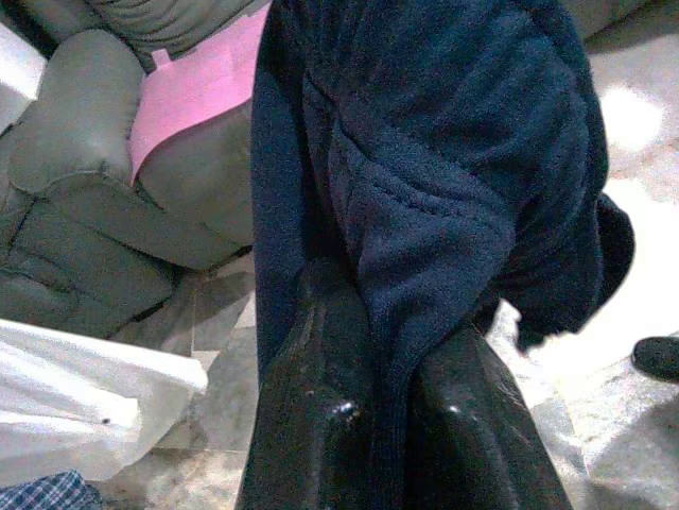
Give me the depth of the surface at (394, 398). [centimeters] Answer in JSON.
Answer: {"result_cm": 6.4}
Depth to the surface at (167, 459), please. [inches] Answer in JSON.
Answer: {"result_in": 39.4}
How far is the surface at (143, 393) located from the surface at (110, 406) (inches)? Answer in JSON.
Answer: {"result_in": 2.1}
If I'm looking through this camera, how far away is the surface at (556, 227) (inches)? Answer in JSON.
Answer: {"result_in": 3.7}
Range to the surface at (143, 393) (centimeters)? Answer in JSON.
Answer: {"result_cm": 76.1}
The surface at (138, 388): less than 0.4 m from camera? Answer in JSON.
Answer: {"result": false}
